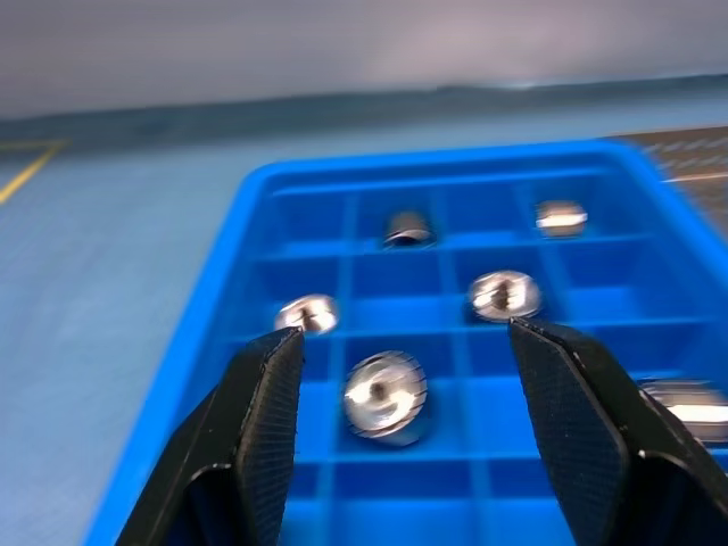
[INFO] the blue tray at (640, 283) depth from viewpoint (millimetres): 234
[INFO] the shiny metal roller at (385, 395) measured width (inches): 1.4
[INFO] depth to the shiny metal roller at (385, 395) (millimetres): 190
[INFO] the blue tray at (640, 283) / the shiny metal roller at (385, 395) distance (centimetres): 15.1
